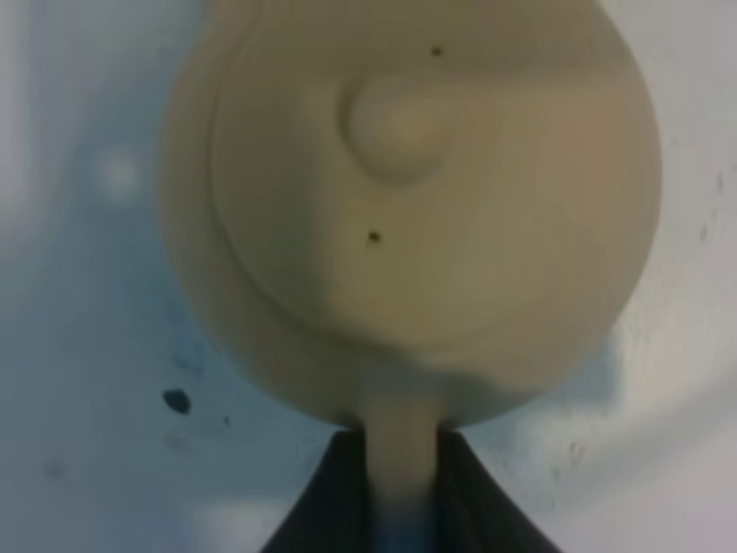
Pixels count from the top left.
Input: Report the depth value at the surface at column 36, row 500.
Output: 18.3 cm
